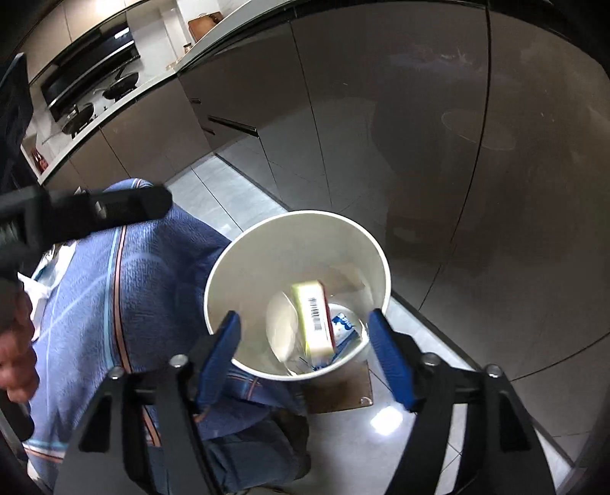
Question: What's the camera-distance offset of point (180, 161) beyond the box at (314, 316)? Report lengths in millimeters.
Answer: 1214 millimetres

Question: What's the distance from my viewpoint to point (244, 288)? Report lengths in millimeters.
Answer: 312 millimetres

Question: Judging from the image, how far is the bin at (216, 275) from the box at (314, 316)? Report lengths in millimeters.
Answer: 120 millimetres

